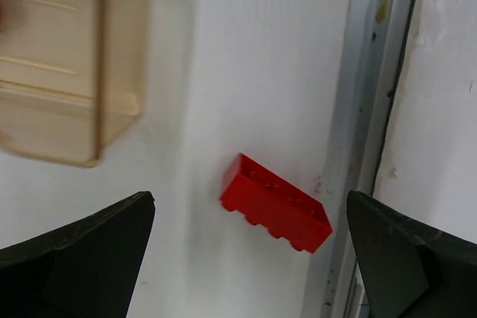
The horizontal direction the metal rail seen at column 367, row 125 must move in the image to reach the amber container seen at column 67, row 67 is left.
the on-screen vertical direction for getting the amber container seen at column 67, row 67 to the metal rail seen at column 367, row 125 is down
